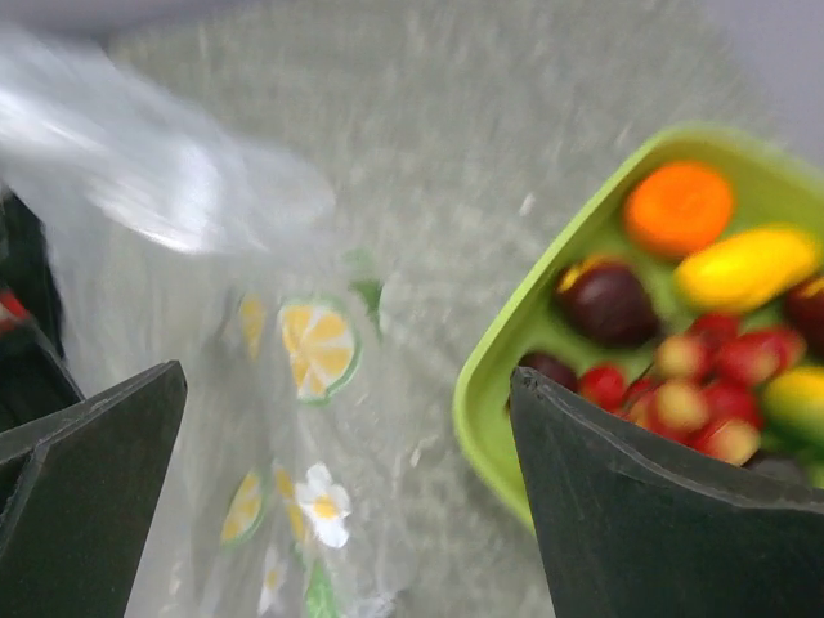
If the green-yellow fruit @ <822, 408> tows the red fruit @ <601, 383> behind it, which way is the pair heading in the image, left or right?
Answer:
right
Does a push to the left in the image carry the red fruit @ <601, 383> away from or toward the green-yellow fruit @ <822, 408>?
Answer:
away from
